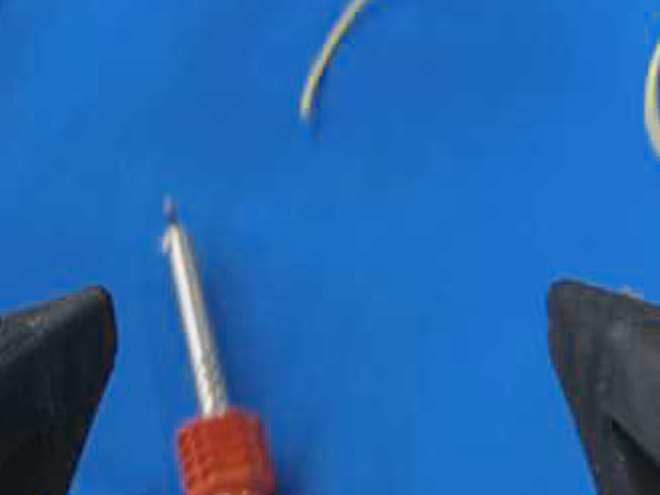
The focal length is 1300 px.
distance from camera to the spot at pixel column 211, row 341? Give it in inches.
Estimated at 15.0 in.
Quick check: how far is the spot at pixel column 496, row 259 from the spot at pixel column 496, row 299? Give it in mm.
Estimated: 17 mm.
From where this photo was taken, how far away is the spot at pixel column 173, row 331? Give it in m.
Maybe 0.392 m.
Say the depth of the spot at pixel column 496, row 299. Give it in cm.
I'd estimate 40.9 cm.
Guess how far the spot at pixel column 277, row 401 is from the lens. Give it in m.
Roughly 0.378 m.
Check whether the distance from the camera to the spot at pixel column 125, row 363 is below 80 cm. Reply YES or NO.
YES
